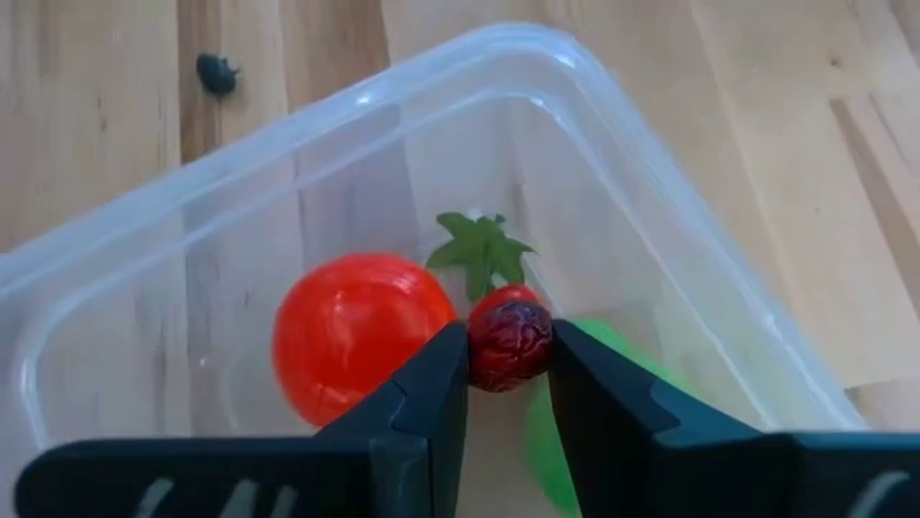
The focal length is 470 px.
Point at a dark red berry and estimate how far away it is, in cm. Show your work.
Position in the image: (509, 331)
Edge pixels: (510, 302), (510, 389)
Span in the image = 389 − 302 = 87 px
Real span ≈ 1.8 cm
Depth = focal length × real span / span in the image = 470 × 1.8 / 87 = 9.7 cm
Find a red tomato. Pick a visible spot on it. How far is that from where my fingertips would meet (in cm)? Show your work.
Where the fingertips would meet: pixel (510, 341), depth ≈ 10.9 cm
Red tomato: pixel (362, 311), depth ≈ 12.4 cm
Ahead = object depth − fingertip depth = 12.4 − 10.9 = 1.5 cm
Right of the fingertips ≈ -3.8 cm
Down from the fingertips ≈ -0.5 cm
Straight-line distance = √(ahead² + right² + down²) = √(1.5² + (-3.8)² + (-0.5)²) = 4.1 cm
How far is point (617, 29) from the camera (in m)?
0.204
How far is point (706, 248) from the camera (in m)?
0.179
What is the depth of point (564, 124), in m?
0.191
